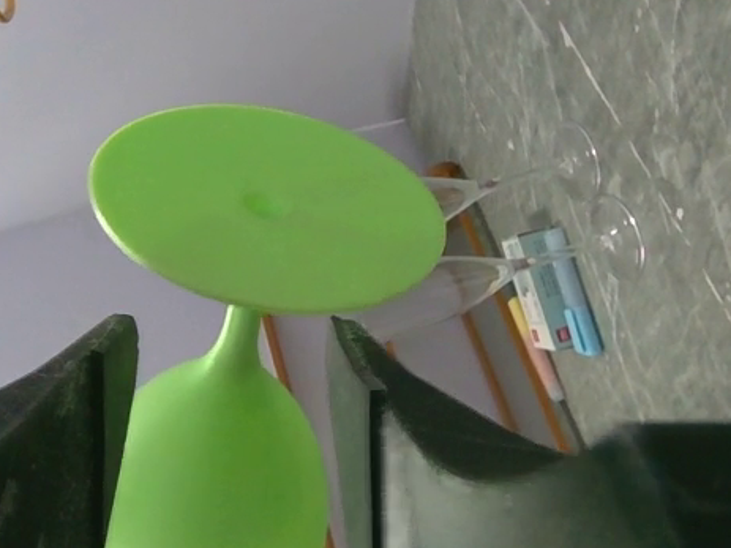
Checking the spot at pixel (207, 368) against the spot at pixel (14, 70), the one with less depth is the spot at pixel (207, 368).
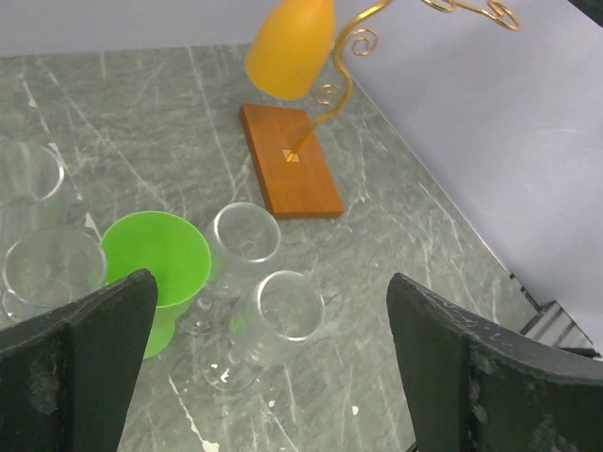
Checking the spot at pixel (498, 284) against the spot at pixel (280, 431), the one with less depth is the spot at pixel (280, 431).
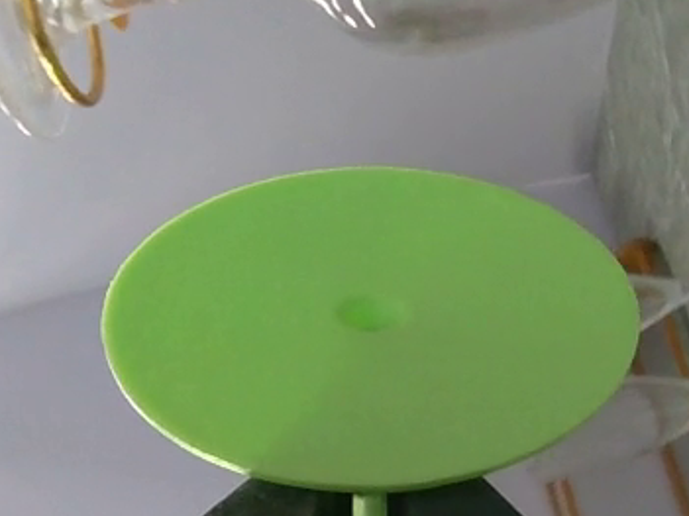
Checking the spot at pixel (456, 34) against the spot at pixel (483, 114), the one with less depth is the spot at pixel (456, 34).
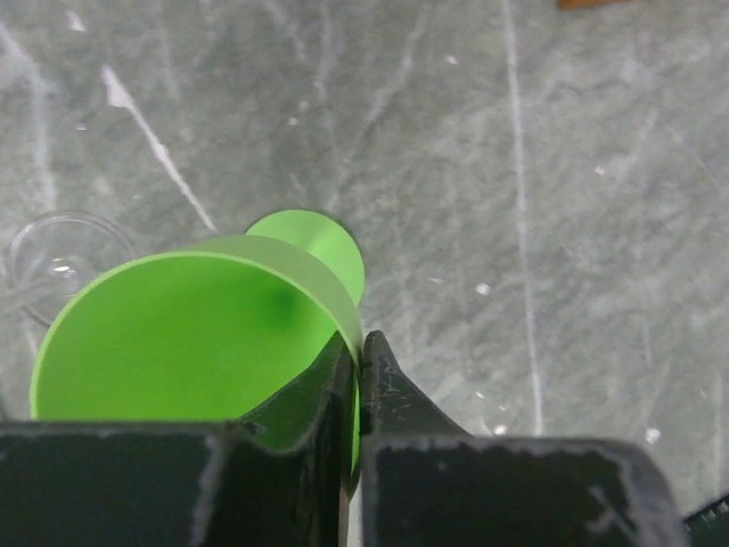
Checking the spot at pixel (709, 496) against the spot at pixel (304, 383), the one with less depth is the spot at pixel (304, 383).
